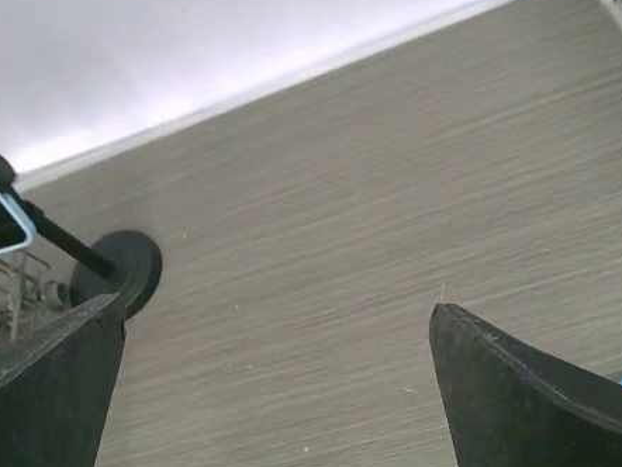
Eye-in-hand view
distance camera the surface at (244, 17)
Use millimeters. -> 629 mm
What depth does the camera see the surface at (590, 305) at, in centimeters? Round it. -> 43 cm
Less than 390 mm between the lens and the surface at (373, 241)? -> No
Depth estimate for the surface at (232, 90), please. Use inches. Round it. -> 28 in
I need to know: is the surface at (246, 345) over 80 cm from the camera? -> No
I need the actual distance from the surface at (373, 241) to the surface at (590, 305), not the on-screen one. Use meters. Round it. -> 0.19 m
